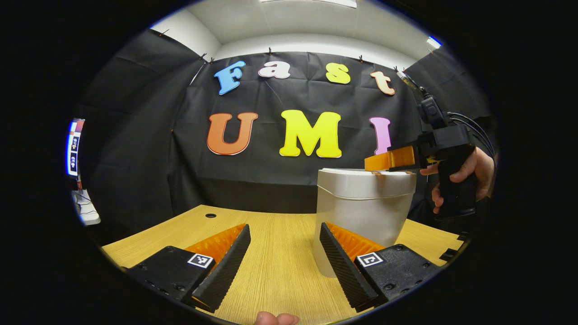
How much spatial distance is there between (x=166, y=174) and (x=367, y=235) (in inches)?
34.79

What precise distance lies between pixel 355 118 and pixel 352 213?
70.9cm

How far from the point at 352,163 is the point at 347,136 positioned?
0.167 m

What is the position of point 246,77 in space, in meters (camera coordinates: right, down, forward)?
(-0.250, -0.620, 0.706)

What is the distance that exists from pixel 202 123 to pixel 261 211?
63.3 cm

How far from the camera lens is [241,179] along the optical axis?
68.4 centimetres

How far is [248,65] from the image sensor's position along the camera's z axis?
70.8 cm

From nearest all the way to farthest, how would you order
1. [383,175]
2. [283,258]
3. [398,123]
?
[383,175] → [283,258] → [398,123]

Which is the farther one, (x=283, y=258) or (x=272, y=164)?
(x=272, y=164)

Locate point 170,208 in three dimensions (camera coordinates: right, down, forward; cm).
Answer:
(-65.9, 26.7, 57.7)

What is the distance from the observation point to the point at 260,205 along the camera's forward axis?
67.6 cm

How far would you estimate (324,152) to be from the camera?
710 mm

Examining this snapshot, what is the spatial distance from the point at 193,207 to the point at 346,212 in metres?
0.793

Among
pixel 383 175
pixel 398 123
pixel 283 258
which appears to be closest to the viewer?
pixel 383 175

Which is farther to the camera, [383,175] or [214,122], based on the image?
[214,122]

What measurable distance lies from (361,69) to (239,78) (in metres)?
0.855

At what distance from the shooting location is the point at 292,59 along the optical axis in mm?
718

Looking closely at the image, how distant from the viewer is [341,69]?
72.1 centimetres

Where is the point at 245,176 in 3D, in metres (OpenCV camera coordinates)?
(-0.203, 0.054, 0.686)

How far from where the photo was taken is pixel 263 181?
68.9 cm

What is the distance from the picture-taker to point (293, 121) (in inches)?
27.79

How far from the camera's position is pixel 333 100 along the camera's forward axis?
28.33 inches
